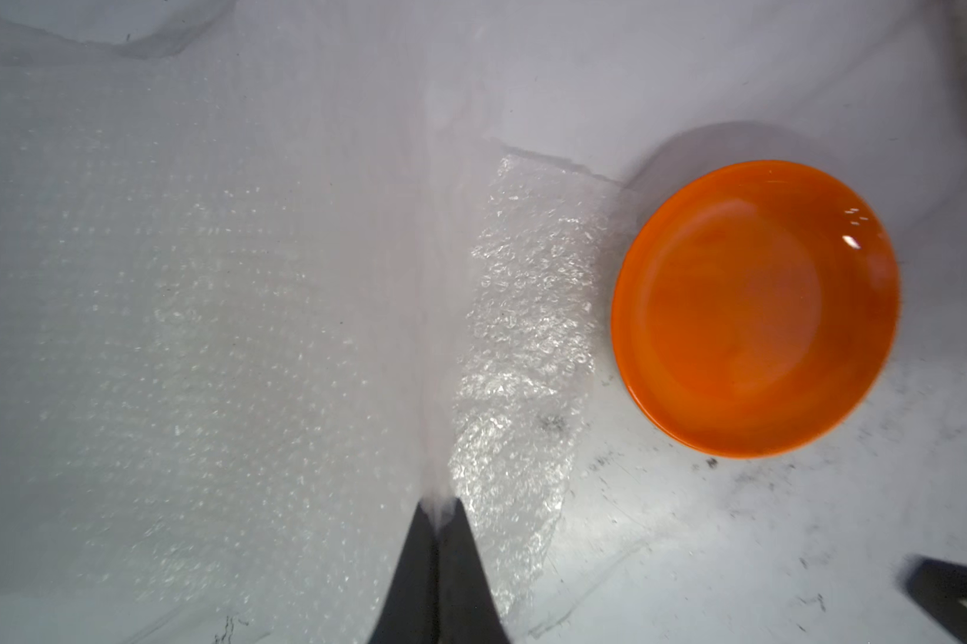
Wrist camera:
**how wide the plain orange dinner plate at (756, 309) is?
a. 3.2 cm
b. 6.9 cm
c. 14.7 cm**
c

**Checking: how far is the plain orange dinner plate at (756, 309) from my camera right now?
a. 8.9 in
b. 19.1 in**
a

